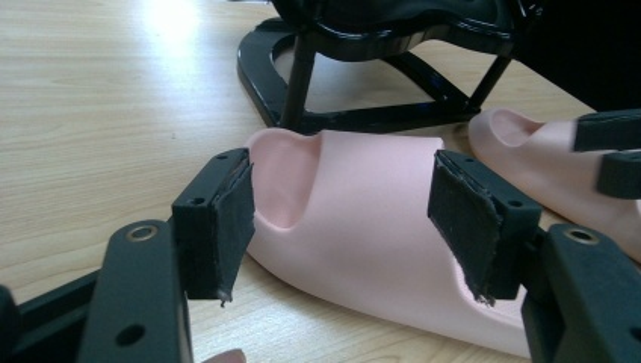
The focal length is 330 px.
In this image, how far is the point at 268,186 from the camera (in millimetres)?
213

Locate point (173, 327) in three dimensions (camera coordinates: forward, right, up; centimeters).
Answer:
(5.0, -2.3, -2.3)

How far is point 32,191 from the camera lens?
0.654 ft

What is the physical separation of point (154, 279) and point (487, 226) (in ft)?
0.245

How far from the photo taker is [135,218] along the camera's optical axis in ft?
0.665

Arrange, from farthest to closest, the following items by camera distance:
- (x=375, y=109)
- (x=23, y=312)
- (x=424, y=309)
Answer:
(x=375, y=109)
(x=424, y=309)
(x=23, y=312)

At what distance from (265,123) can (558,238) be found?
25.8cm

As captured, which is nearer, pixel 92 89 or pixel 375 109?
pixel 92 89

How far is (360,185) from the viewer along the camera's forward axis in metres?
0.180

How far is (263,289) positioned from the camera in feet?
0.625

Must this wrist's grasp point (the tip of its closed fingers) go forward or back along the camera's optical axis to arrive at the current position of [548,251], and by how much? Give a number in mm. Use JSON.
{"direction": "back", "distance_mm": 39}

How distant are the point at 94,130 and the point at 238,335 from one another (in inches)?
7.40

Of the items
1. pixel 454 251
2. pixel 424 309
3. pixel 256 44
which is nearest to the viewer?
pixel 454 251

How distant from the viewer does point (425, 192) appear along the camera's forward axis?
173 mm

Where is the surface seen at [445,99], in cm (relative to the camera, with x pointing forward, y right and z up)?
(39.9, 15.2, 10.1)

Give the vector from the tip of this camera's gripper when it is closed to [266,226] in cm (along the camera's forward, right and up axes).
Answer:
(7.6, -3.5, -2.9)

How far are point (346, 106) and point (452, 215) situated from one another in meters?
0.269

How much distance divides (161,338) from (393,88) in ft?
1.313

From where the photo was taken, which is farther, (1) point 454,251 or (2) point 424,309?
(2) point 424,309

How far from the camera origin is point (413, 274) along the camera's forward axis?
17.1 cm

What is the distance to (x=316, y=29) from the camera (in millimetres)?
218

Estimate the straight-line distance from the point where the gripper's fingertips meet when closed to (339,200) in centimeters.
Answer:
7.2

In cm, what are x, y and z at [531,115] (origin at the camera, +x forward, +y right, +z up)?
(44.7, 28.9, 9.1)

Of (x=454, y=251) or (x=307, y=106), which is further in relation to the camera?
(x=307, y=106)

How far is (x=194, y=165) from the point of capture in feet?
0.799

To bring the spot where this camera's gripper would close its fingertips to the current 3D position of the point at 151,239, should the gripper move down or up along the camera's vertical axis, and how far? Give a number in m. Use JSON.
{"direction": "down", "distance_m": 0.017}

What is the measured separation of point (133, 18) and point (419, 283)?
0.408 meters
